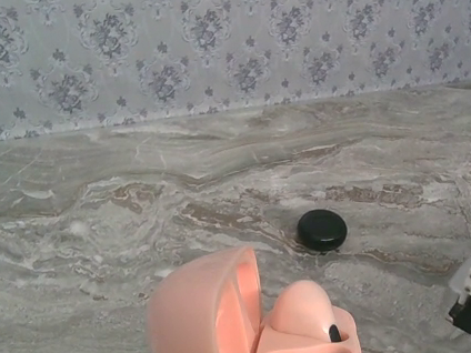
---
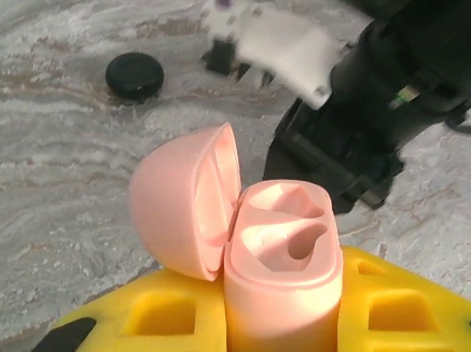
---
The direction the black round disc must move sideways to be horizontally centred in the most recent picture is right.
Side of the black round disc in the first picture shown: right.
